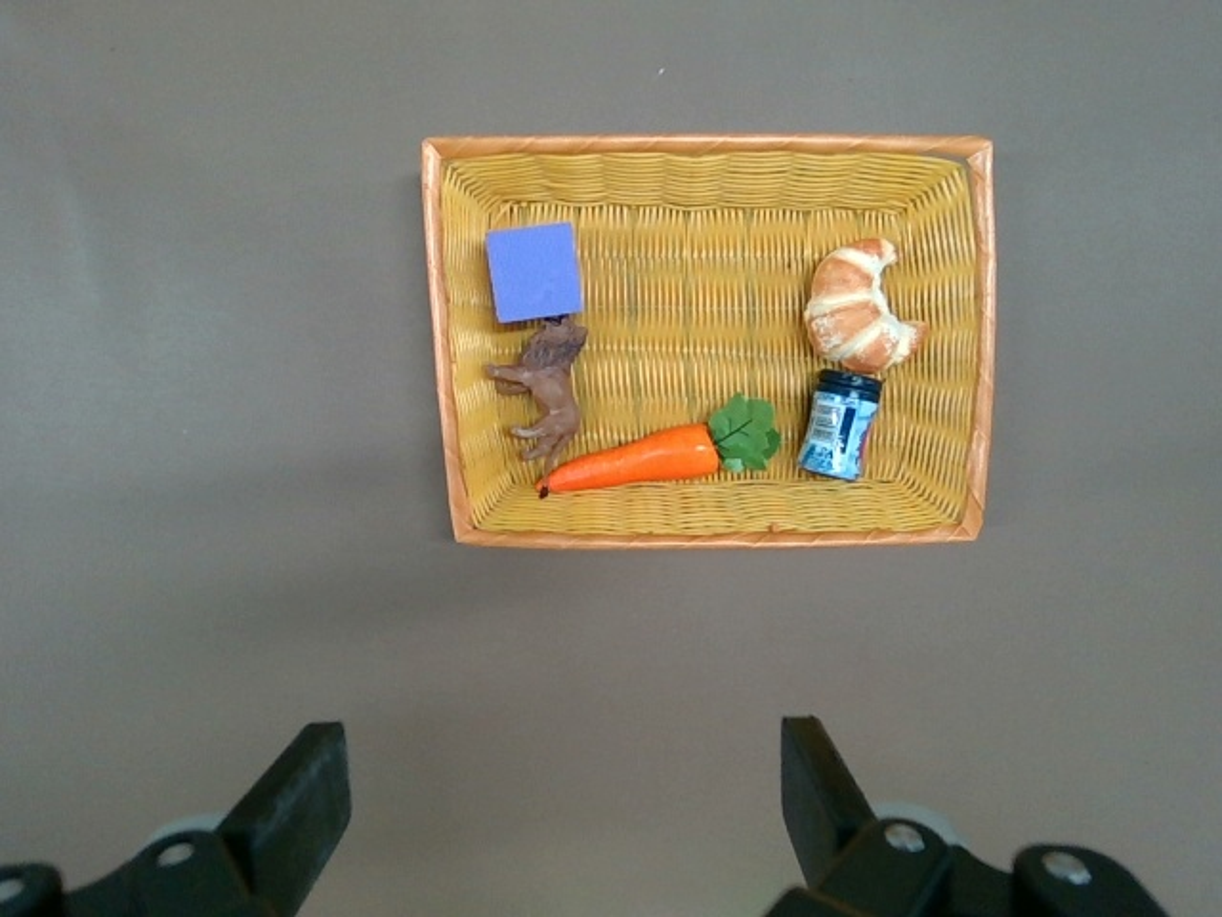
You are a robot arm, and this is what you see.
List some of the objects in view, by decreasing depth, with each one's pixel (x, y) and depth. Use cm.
yellow wicker basket: [699, 253], 55.9 cm
brown animal figurine: [543, 371], 54.7 cm
orange carrot: [741, 436], 54.5 cm
blue jar: [844, 407], 53.9 cm
croissant: [850, 321], 53.0 cm
blue square block: [535, 272], 50.2 cm

